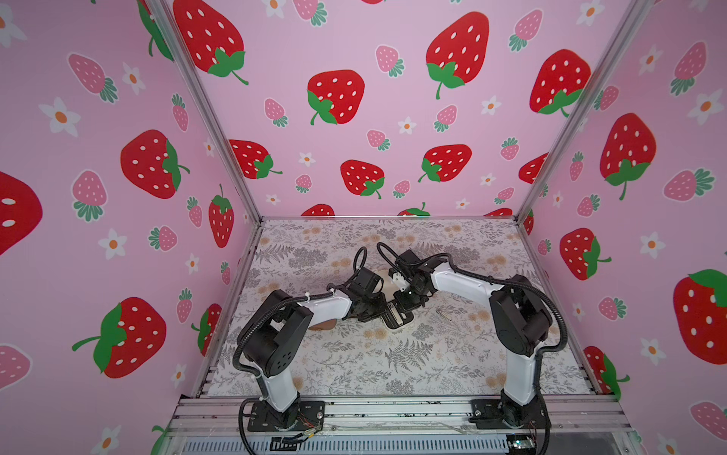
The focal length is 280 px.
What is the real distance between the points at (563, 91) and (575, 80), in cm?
3.7
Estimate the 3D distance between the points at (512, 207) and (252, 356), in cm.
117.7
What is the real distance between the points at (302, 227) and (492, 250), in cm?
80.3
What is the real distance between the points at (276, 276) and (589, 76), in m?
1.217
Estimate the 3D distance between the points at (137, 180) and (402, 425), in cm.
89.5
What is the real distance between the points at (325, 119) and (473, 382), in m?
0.949
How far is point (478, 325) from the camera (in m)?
0.917
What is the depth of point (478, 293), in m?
0.568
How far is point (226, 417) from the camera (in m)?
0.763
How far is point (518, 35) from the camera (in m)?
0.754
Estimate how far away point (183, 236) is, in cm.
76.9
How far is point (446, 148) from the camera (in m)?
1.024
